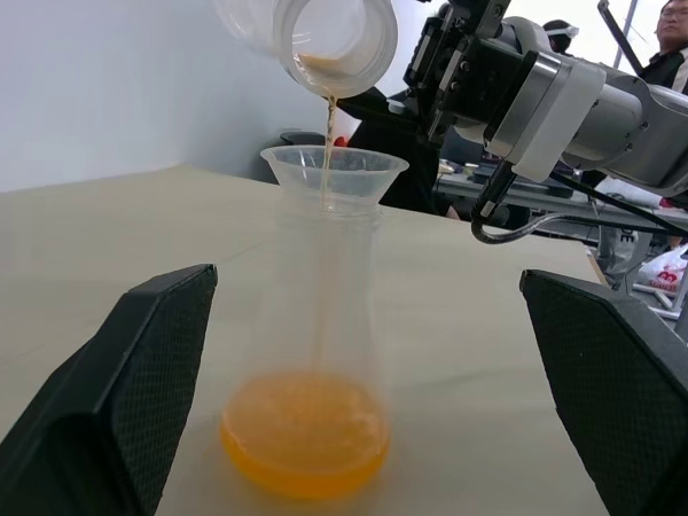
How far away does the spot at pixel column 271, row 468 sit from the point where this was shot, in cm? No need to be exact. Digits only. 21
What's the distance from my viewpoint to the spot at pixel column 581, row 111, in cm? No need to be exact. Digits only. 19
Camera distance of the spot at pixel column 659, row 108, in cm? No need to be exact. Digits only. 23
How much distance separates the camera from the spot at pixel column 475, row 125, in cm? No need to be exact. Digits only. 21
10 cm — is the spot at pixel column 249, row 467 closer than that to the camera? No
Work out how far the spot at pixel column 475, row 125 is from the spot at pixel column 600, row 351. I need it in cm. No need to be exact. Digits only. 16
